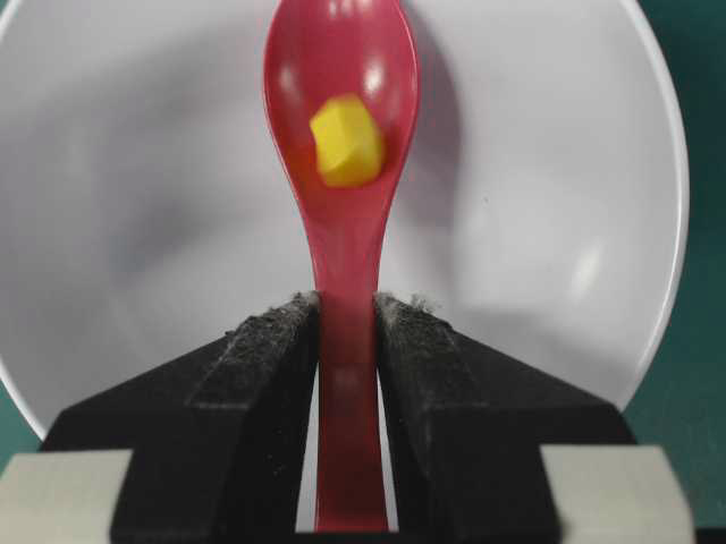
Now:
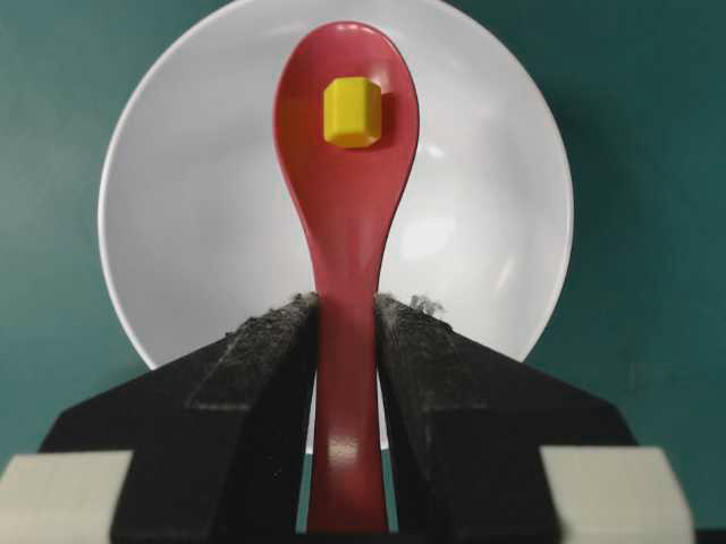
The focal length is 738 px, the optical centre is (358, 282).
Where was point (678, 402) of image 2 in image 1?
out of view
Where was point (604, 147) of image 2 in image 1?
[695, 75]
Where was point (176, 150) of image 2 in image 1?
[80, 126]
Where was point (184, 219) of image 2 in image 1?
[106, 222]
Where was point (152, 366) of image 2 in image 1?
hidden
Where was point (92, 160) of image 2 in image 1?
out of view
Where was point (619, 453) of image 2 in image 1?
on the gripper
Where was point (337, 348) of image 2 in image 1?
moved
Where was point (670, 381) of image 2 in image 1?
out of view
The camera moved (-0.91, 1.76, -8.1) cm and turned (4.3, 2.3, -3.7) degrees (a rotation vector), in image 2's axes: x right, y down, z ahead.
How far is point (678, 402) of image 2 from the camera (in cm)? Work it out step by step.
Same point in image 1: out of view, so can't triangulate
Depth ~ 29.2 cm
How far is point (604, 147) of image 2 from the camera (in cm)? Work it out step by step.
Same point in image 1: (695, 75)
Lens distortion: small
Without the rotation = (695, 75) rotated by (-4.3, -2.3, 3.7) degrees = (665, 157)
Shift in x = 665 - 604 = 61 px
Pixels from centre = 665 - 358 = 307 px
Depth = (focal length * move right - pixels from centre * move ahead) / shift = (738 * (-0.91) - 307 * (-8.1)) / 61 = (-671.58 - (-2486.7)) / 61 = 1815.12 / 61 = 29.8 cm
